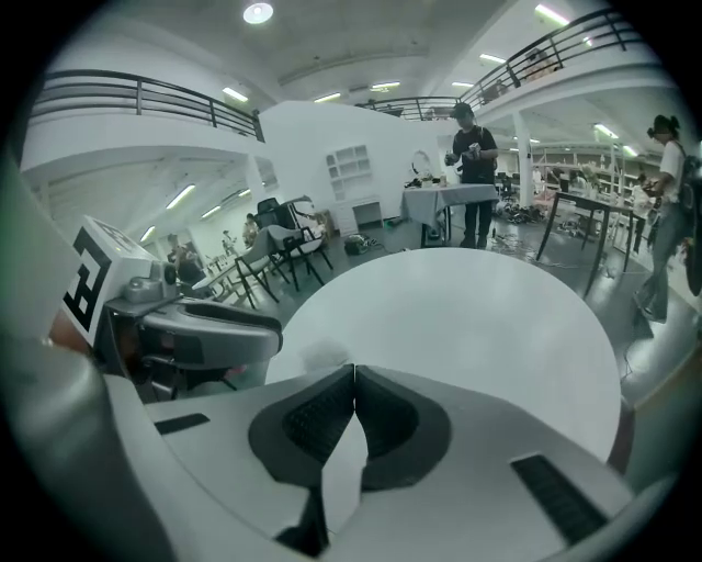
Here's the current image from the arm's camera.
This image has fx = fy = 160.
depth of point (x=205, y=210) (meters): 4.41
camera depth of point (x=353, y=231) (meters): 3.84
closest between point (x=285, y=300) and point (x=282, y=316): point (x=282, y=316)
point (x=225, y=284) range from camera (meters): 2.36
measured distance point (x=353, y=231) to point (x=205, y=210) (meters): 5.43
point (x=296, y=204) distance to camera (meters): 2.89
